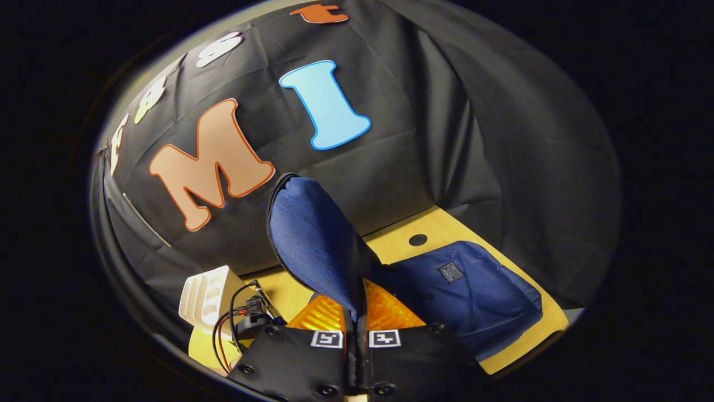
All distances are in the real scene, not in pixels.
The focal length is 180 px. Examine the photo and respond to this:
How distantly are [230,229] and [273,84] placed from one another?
0.454m

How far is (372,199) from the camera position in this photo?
481 millimetres

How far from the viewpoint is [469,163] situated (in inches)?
19.74

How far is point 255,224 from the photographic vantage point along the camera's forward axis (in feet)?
1.437

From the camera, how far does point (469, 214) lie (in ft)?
1.962

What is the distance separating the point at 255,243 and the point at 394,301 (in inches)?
20.18

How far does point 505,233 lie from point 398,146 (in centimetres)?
54.2

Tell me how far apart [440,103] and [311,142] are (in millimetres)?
380

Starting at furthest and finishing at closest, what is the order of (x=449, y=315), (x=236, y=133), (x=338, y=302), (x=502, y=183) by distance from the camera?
(x=502, y=183)
(x=236, y=133)
(x=449, y=315)
(x=338, y=302)

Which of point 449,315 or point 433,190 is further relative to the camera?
point 433,190

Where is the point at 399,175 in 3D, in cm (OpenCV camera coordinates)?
(11.2, -9.3, 46.5)

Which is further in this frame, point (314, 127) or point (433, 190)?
point (433, 190)

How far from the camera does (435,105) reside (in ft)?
1.271

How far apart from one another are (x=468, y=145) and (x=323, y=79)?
1.583 ft

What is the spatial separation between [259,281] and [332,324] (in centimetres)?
67.9

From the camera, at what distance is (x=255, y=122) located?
31.3cm

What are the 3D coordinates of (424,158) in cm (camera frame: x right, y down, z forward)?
(19.0, -15.3, 46.0)

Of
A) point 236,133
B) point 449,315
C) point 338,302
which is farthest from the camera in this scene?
point 236,133

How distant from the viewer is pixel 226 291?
0.988ft

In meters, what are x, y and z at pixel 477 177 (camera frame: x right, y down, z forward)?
(0.419, -0.114, 0.514)

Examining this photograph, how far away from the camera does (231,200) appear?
38.0 cm

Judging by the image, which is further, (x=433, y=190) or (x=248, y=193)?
(x=433, y=190)

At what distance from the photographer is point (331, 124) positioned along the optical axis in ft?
1.179
